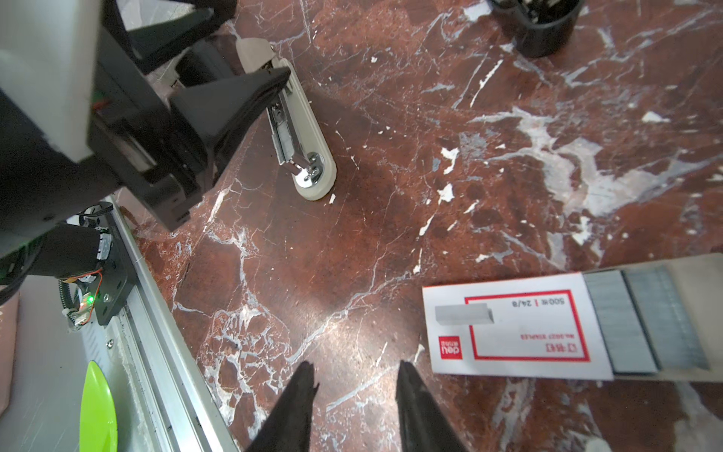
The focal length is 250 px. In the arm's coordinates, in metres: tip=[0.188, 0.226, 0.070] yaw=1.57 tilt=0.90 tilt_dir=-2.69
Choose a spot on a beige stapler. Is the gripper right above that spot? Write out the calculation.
Beige stapler: pixel (309, 129)
Spot straight below the gripper: (402, 352)
Offset right in the image ≈ -0.064 m
Offset up in the image ≈ 0.157 m
Image right, in the arm's axes = (cos(yaw), sin(yaw)) = (cos(1.57), sin(1.57)) = (0.001, 1.000)
Image up, in the arm's axes = (-sin(yaw), cos(yaw)) = (-1.000, 0.001)
Move = offset right × image right + offset up × image up = -0.064 × (0.001, 1.000) + 0.157 × (-1.000, 0.001) = (-0.157, -0.064) m
New position = tip + move = (0.188, 0.226) + (-0.157, -0.064) = (0.031, 0.162) m
Length of the move = √((-0.157)² + (-0.064)²) = 0.170 m
Lined up (within 0.02 m)? 0.170 ≥ 0.02, so no
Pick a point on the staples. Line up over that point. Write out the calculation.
Staples: pixel (516, 329)
Spot straight below the gripper: (402, 352)
Offset right in the image ≈ 0.058 m
Offset up in the image ≈ 0.012 m
Image right, in the arm's axes = (cos(yaw), sin(yaw)) = (cos(1.57), sin(1.57)) = (0.001, 1.000)
Image up, in the arm's axes = (-sin(yaw), cos(yaw)) = (-1.000, 0.001)
Move = offset right × image right + offset up × image up = 0.058 × (0.001, 1.000) + 0.012 × (-1.000, 0.001) = (-0.012, 0.058) m
New position = tip + move = (0.188, 0.226) + (-0.012, 0.058) = (0.176, 0.284) m
Length of the move = √((-0.012)² + 0.058²) = 0.059 m
Lined up before moving (within 0.02 m)? 0.059 ≥ 0.02, so no
